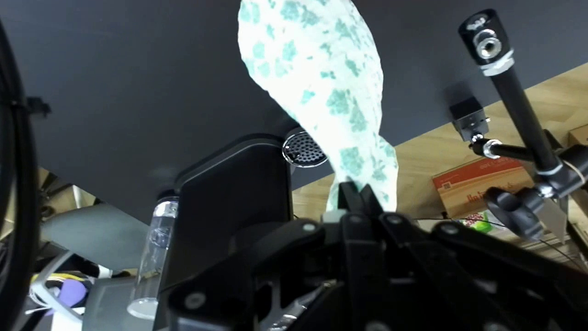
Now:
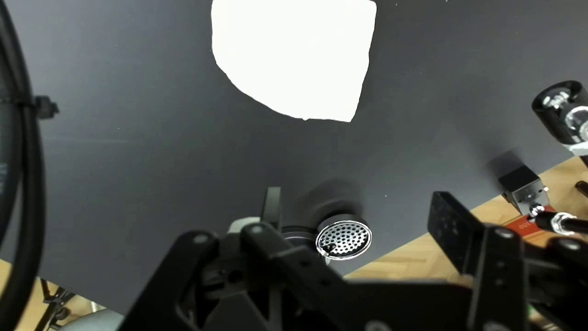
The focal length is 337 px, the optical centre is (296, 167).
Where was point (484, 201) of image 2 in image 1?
[437, 126]
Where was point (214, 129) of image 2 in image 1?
[193, 31]
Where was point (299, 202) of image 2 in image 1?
[269, 111]
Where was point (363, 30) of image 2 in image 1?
out of view
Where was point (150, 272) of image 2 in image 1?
[132, 165]
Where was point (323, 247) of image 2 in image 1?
[289, 154]
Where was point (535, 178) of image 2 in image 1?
[479, 109]
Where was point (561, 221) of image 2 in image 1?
[491, 147]
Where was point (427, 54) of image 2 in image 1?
out of view
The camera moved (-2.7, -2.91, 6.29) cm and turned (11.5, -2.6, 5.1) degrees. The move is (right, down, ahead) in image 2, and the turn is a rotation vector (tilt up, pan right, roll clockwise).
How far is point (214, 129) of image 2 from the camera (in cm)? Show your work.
Match in image 1: (193, 31)
Lens distortion: small
With the camera's turn undone = (193, 31) rotated by (-11.5, 2.6, -5.1) degrees = (207, 114)
Shift in y = 114 - 129 = -15 px
Pixels from centre = 114 - 167 = -53 px
Depth = (focal length * move down - pixels from centre * move ahead) / shift = (337 * (-2.91) - (-53) * 6.29) / (-15) = (-980.67 - (-333.37)) / (-15) = -647.3 / (-15) = 43.2 cm
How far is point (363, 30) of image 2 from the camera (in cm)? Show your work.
Match in image 1: out of view, so can't triangulate
Estimated depth: about 38.5 cm
